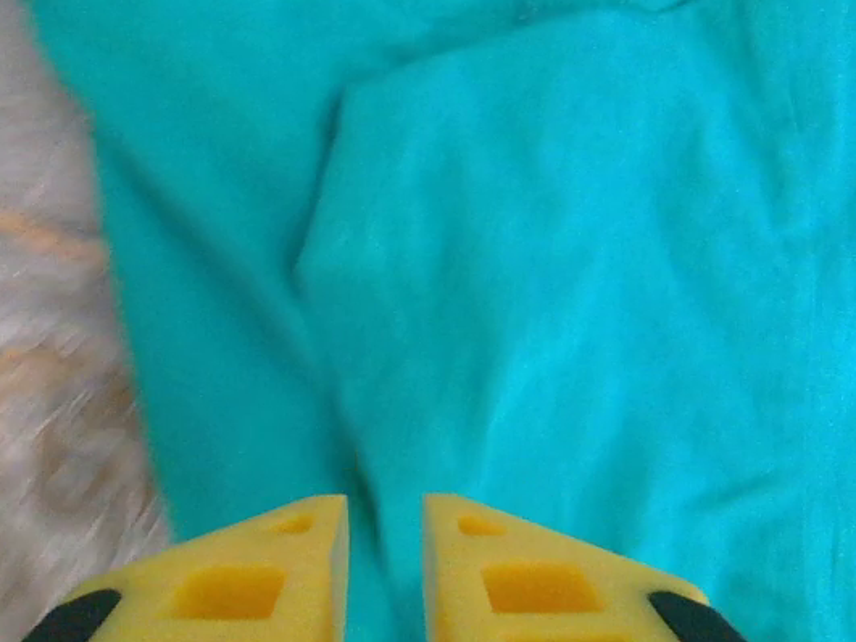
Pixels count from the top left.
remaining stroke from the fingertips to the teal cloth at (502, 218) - 6.3 centimeters
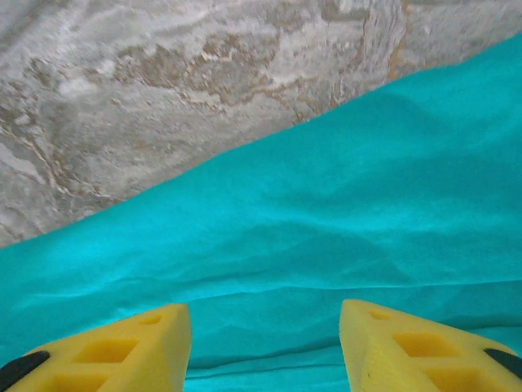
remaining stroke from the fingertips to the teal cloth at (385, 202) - 6.9 centimeters
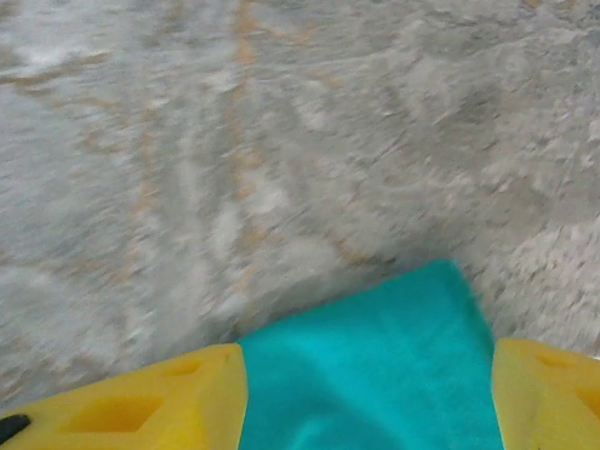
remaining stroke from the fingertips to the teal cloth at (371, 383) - 2.2 centimeters
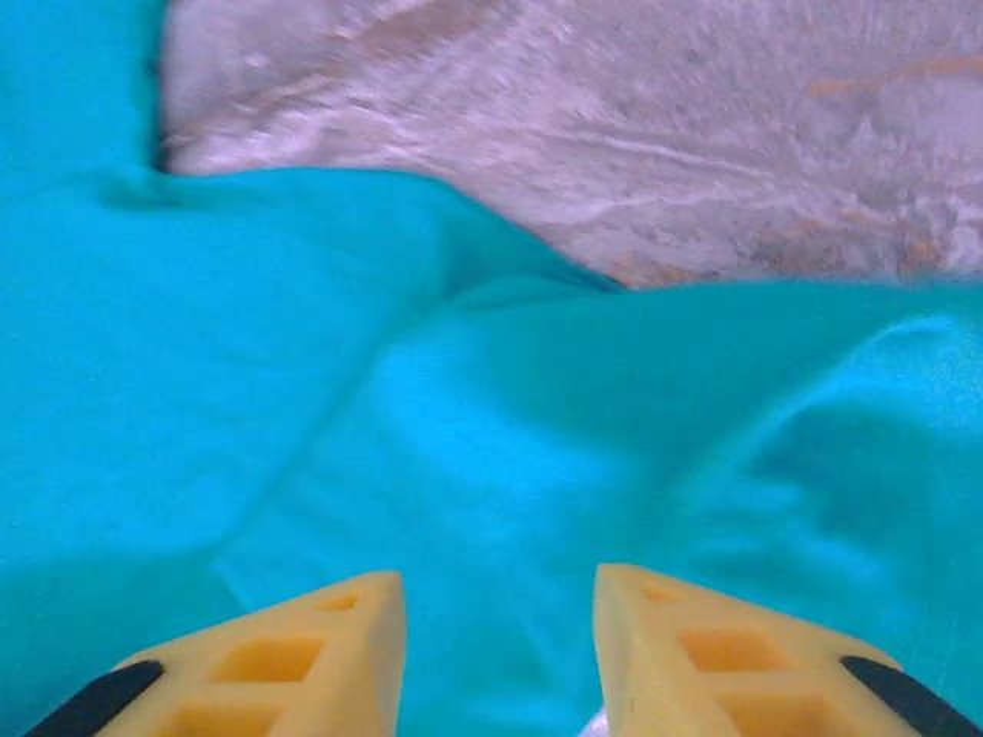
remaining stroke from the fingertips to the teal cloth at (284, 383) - 12.6 centimeters
